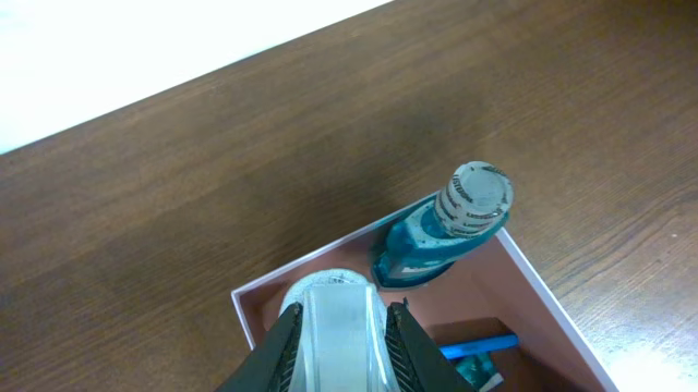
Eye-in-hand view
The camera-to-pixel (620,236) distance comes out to 360 mm.
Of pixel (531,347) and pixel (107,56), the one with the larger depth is pixel (107,56).
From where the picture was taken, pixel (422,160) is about 389 mm away.
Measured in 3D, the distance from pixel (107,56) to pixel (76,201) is 149 mm.
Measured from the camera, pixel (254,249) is 341 mm away.
